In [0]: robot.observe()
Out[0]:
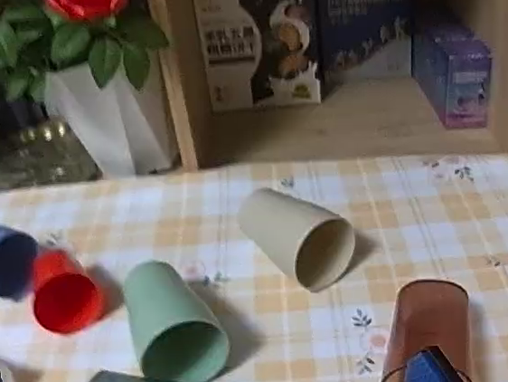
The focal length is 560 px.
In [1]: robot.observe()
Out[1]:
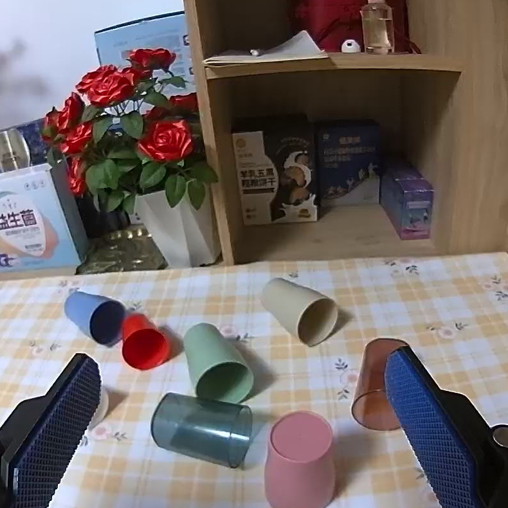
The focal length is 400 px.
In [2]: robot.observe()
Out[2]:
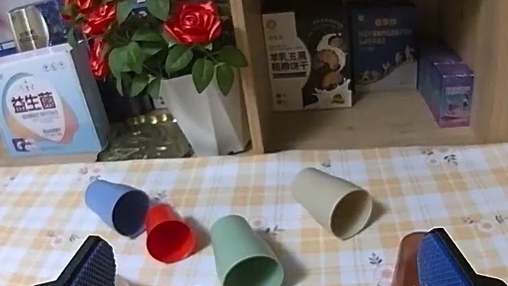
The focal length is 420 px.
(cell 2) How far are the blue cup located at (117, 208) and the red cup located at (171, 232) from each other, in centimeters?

10 centimeters.

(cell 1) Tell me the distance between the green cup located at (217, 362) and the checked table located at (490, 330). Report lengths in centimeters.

40 centimeters.

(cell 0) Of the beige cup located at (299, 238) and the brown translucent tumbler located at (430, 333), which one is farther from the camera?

The beige cup.

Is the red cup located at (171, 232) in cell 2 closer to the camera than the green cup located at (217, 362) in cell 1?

No.

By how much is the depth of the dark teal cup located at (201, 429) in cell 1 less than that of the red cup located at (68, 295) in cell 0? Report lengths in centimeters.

15 centimeters.

